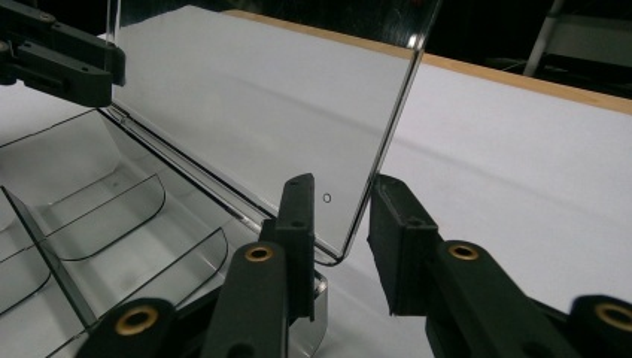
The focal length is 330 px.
**Question:** Quick one: pixel [66, 272] or pixel [565, 176], which is farther out from the camera? Reply in plain English.
**Answer:** That's pixel [565, 176].

**Question:** Depth estimate for pixel [127, 200], please. Reply in plain English.
**Answer:** Somewhere near 17.0 centimetres.

**Question:** Estimate the distance that separates pixel [565, 176] and pixel [553, 297]. Reply in plain English.
**Answer:** About 9.0 centimetres.

**Question:** Determine the distance from pixel [599, 234] to pixel [127, 200]. Reply in plain English.
**Answer:** I get 24.5 centimetres.

**Question:** farther from camera: pixel [599, 234] or pixel [553, 297]? Reply in plain English.
**Answer:** Pixel [599, 234] is more distant.

**Question:** Pixel [87, 151] is how far from the camera? Reply in plain English.
**Answer:** 19.8 centimetres or so.

**Question:** Distance from pixel [87, 151] to pixel [552, 254]? Reply in plain English.
**Answer:** Best guess: 26.5 centimetres.

